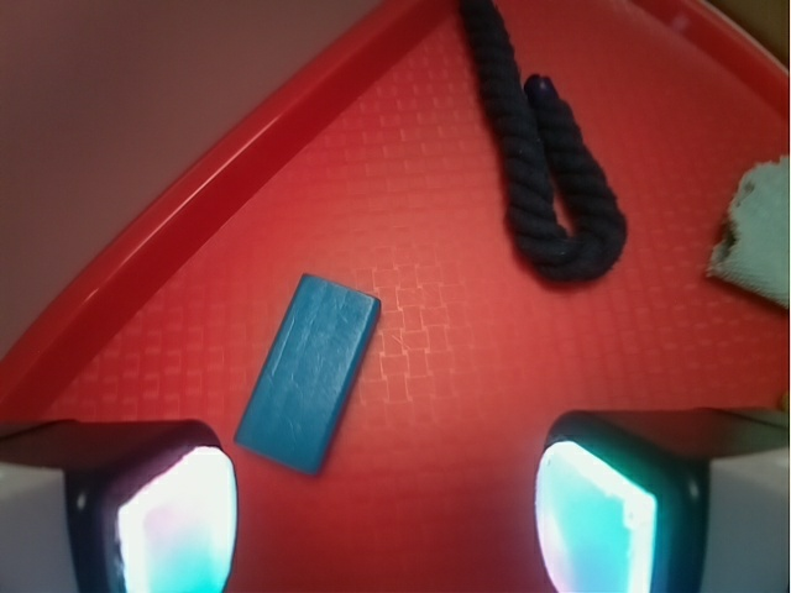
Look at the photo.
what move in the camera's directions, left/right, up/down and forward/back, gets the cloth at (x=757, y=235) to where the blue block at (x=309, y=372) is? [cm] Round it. Left: 18 centimetres; down: 5 centimetres; back: 2 centimetres.
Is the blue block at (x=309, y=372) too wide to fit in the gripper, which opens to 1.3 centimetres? Yes.
